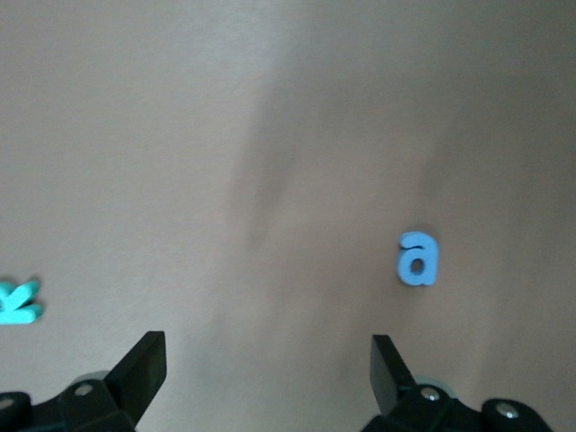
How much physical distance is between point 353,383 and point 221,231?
0.136m

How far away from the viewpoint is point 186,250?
0.217 meters

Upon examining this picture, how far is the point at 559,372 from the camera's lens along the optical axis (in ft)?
0.775

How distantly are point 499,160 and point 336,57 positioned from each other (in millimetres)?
117

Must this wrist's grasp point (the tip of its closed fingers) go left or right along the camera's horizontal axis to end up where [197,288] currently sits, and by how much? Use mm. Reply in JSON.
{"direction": "left", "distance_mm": 49}

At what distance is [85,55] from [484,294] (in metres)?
0.283

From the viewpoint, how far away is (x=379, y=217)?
216 mm

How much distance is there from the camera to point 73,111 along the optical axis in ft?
0.658

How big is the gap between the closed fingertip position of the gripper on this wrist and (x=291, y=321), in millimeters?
64

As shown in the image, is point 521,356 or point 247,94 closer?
point 247,94

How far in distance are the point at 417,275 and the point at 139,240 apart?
173mm

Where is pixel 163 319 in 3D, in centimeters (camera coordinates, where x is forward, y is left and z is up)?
(22.5, 8.3, -6.5)

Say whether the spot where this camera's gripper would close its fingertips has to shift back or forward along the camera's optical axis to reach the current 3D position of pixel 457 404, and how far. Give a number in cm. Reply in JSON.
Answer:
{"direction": "back", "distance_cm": 5.9}

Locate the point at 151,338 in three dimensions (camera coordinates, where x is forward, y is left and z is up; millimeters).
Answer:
(139, 56, -48)

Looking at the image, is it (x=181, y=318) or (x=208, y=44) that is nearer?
(x=208, y=44)

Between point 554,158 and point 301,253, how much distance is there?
166 millimetres

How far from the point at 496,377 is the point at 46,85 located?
338 millimetres

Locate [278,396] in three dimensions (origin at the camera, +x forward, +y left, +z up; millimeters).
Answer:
(237, 8, -121)

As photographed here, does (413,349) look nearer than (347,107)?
No

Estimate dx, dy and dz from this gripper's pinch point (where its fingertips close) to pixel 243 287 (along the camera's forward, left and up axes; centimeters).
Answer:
(5.8, 2.0, 1.9)

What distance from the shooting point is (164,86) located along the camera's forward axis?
0.653 ft

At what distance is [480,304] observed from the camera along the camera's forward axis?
0.227 metres

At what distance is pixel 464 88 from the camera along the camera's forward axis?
0.666 feet

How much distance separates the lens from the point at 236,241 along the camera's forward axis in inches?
8.52

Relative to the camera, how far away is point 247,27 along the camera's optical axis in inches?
7.66
